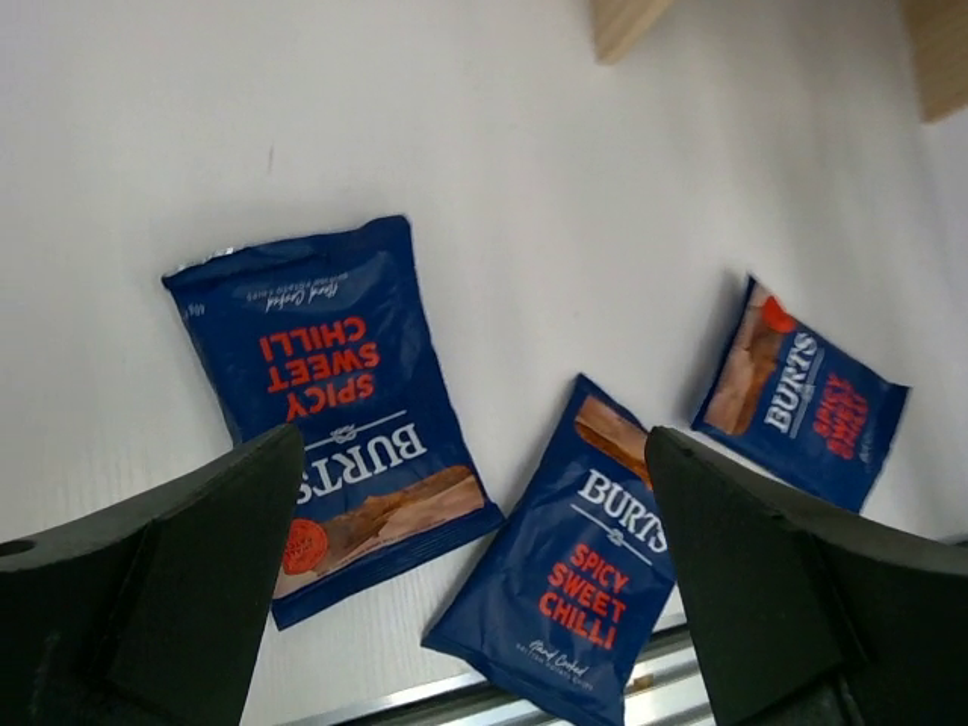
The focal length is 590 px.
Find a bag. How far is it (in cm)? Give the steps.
Pixel: (307, 325)
Endpoints: (282, 241), (393, 575)
Apparent size = √((393 − 282)² + (575 − 241)²) = 352 px
Real size ≈ 19.2 cm
Depth = focal length × real size ÷ apparent size = 590 × 19.2 ÷ 352 = 32.2 cm
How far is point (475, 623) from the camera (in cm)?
33.6
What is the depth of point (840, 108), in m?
0.55
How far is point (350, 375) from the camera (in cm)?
31.9
